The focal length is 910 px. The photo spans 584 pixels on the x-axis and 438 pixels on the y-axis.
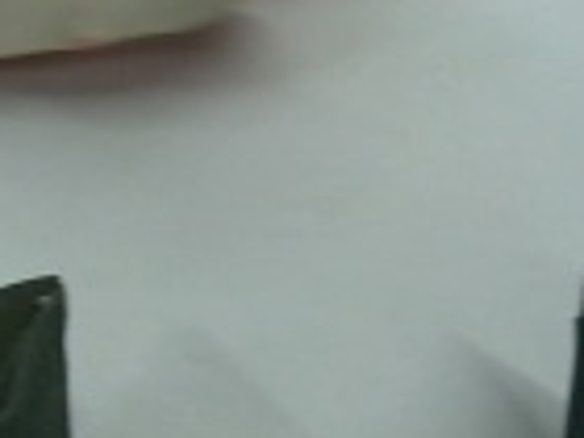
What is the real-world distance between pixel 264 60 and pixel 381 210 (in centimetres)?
3.3

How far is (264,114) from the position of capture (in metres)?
0.144

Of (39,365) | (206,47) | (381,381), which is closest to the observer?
(39,365)

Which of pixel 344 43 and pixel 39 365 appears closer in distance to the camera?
pixel 39 365

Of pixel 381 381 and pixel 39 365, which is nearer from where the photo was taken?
pixel 39 365

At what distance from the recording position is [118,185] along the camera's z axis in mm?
136

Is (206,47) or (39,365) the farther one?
(206,47)

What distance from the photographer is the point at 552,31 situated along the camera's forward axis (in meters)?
0.157

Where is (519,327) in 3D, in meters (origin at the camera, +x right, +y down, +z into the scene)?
(0.031, 0.015, 0.127)

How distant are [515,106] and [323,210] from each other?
0.121 ft

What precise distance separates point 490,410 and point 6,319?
0.216 feet

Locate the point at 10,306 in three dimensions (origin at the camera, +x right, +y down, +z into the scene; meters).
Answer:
(-0.028, 0.009, 0.090)

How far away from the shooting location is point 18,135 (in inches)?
5.53

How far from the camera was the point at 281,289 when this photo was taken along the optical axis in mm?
128

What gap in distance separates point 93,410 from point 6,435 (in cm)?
4.6

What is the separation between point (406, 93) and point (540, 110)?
0.021 metres

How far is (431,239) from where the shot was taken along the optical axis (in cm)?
13.4

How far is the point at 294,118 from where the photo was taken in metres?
0.144

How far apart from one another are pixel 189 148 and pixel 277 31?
1.09 inches

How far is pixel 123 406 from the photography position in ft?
0.389

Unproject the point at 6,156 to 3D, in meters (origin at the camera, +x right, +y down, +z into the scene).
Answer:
(-0.044, -0.010, 0.138)

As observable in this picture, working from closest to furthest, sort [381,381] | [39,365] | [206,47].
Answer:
[39,365]
[381,381]
[206,47]

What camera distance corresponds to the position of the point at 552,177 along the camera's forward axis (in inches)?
5.52
